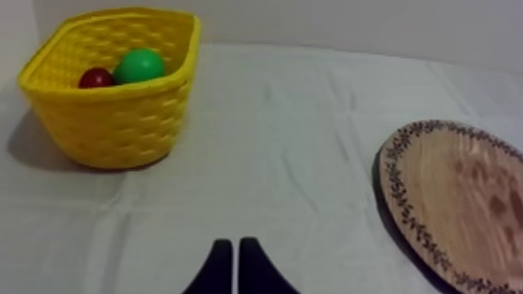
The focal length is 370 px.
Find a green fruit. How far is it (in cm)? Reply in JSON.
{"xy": [141, 66], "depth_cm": 44.0}
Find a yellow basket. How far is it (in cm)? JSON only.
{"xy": [112, 124], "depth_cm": 31.9}
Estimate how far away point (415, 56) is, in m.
0.62
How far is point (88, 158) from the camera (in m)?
0.35
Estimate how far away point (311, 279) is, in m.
0.29
